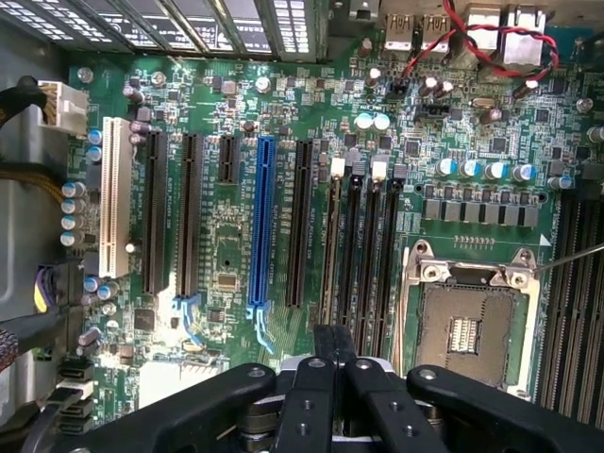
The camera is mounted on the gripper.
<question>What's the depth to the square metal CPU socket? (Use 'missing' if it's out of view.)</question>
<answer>20.5 cm</answer>
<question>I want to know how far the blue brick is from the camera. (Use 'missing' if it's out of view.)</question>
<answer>missing</answer>
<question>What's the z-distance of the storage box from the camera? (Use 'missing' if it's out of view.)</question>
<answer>missing</answer>
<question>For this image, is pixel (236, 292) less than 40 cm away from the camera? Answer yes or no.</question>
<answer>Yes</answer>
